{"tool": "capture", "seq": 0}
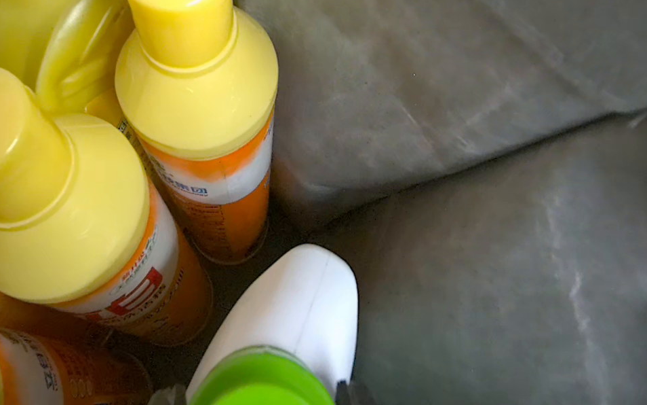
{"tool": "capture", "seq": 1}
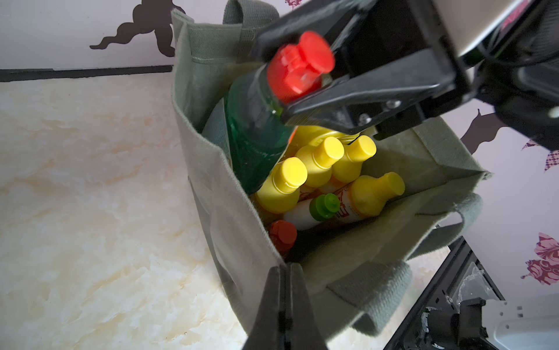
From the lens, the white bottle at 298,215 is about 262 mm away.
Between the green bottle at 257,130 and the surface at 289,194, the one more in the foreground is the green bottle at 257,130.
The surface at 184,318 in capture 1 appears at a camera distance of 295 mm.
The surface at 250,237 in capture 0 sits 251 mm from the camera.
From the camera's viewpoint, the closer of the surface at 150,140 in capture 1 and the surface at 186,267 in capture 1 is the surface at 186,267 in capture 1.
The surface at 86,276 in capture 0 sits 119 mm from the camera.
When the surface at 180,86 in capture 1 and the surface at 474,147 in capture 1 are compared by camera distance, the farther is the surface at 474,147 in capture 1.
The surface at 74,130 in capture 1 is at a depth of 333 mm.
